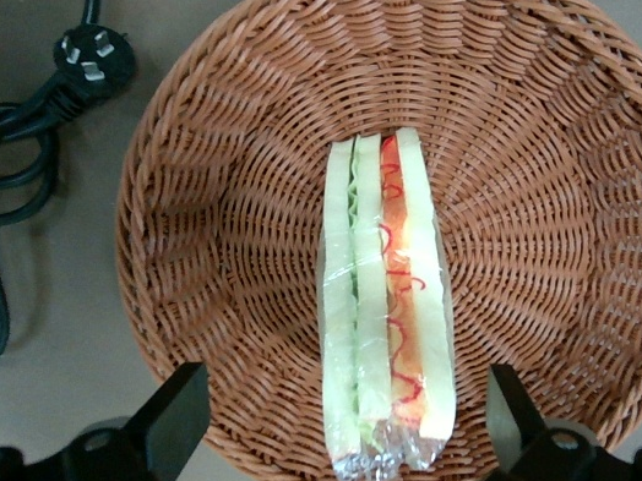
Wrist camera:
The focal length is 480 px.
For a student exercise: find the displacement, in the gripper frame, from the fingertips to the basket located at [567, 170].
(A) right: 11 centimetres, down: 6 centimetres, forward: 11 centimetres
(B) left: 11 centimetres, up: 6 centimetres, forward: 11 centimetres
(C) left: 11 centimetres, down: 6 centimetres, forward: 11 centimetres
(D) right: 11 centimetres, up: 6 centimetres, forward: 11 centimetres

D

